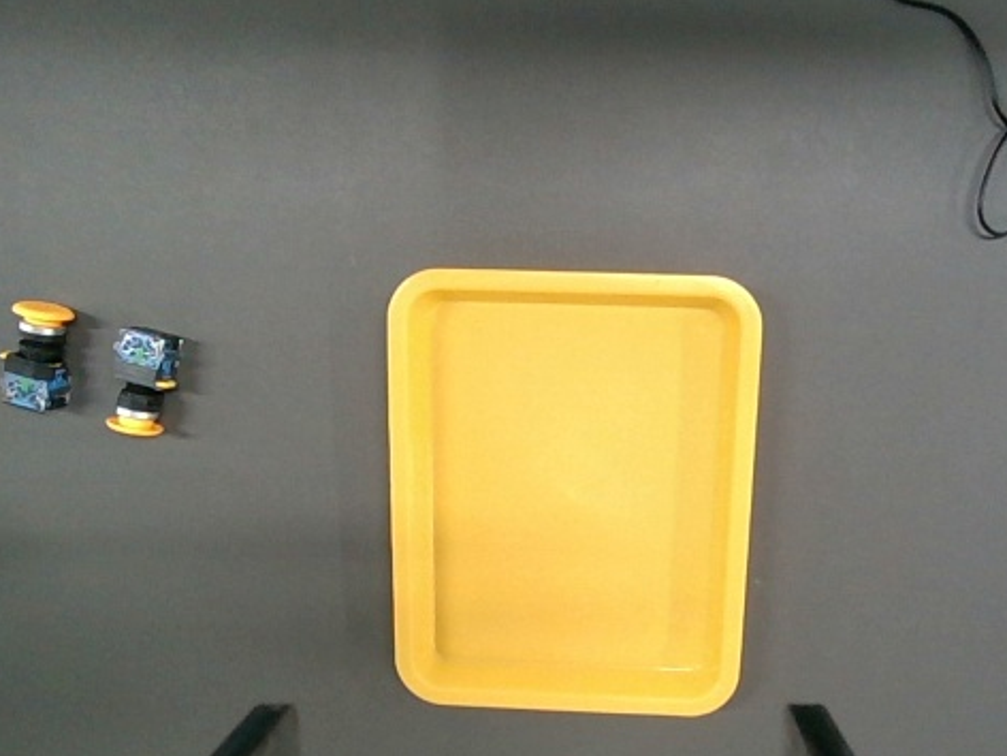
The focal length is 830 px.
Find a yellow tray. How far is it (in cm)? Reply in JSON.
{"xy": [570, 408], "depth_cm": 62.4}
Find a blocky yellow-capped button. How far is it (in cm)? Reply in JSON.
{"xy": [41, 312], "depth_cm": 60.8}
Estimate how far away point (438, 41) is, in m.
0.582
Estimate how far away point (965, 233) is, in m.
0.587
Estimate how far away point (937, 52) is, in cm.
56.6
